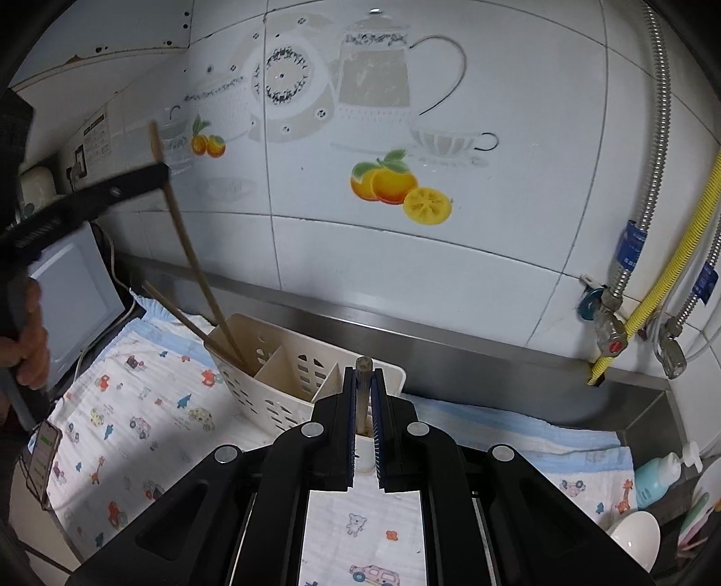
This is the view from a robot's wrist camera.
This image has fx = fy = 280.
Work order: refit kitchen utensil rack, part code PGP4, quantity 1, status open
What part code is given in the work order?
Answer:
The part code is PGP4.
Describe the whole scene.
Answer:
A kitchen counter is covered with white cloth printed with little animals and vehicles, and a cream holder with compartments sits on it. The tiled wall behind is decorated with pictures of fruit and tableware, with metal hoses and a yellow pipe on the right. Black gripper jaws reach in from the bottom, and another black device and a hand are visible on the left.
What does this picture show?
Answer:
A black gripper holds a stick-like object over a cream perforated utensil holder on a cloth-covered kitchen counter.
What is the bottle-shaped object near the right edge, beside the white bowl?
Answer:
A light blue pump bottle
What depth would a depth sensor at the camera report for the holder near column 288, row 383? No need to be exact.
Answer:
The holder near column 288, row 383 is at a depth of 30cm.
